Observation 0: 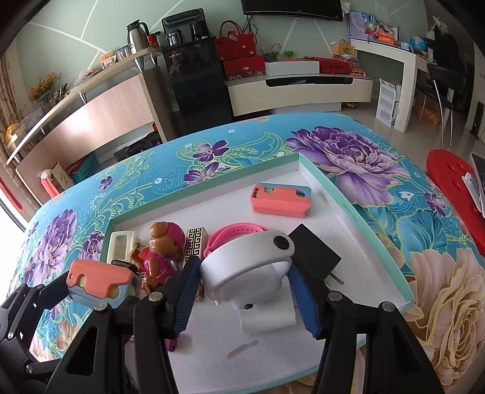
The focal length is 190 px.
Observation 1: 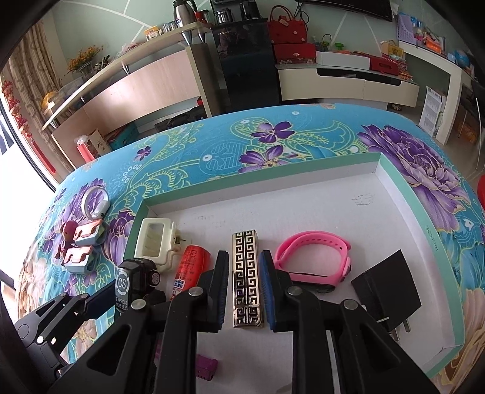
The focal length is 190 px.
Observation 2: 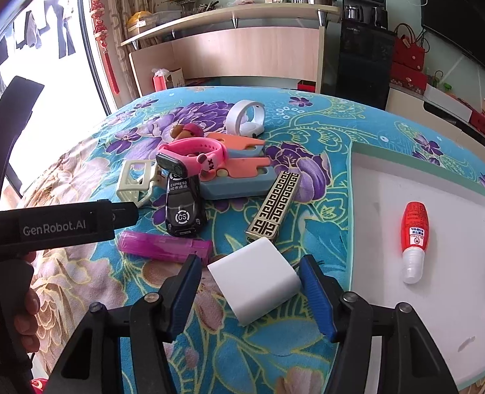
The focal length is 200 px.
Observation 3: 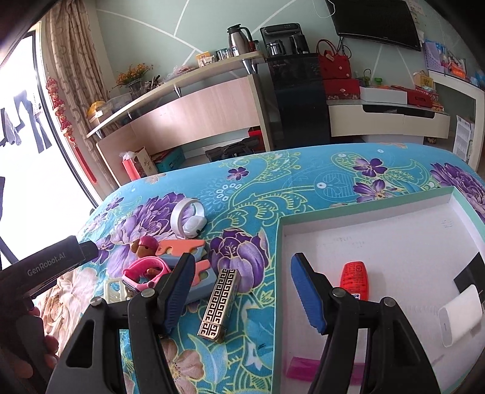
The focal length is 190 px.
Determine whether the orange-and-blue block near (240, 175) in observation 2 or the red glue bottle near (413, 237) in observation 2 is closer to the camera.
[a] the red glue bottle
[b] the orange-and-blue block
a
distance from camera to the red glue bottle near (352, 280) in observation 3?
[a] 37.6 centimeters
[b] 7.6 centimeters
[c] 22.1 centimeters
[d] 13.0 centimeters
d
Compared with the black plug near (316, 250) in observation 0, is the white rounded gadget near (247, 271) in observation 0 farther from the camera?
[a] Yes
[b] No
b
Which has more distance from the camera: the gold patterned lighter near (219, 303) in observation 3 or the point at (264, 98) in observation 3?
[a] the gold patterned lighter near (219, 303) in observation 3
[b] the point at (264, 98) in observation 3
b
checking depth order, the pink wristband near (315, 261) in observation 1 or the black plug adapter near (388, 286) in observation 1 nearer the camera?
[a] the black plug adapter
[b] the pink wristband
a
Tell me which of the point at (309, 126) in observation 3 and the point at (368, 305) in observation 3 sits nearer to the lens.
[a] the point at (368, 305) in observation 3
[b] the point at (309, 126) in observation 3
a
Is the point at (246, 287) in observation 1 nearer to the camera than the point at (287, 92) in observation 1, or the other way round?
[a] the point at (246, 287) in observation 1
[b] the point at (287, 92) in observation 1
a
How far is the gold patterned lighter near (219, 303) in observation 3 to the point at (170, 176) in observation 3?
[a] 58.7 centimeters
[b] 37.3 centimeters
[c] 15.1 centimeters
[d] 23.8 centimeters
b
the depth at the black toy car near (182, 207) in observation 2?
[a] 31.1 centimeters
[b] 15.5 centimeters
b
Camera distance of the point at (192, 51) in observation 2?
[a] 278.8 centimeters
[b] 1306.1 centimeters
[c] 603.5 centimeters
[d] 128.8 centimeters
d
